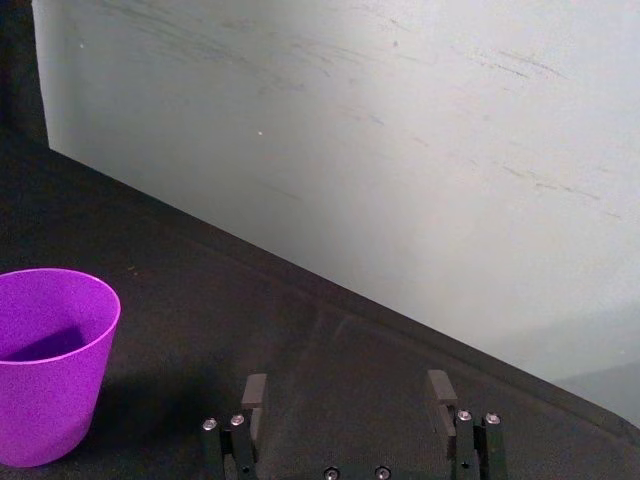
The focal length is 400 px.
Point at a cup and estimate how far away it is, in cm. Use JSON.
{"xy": [49, 361], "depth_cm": 15.2}
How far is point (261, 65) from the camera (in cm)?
66.5
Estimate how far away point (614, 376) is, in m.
0.667
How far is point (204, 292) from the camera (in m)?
0.351
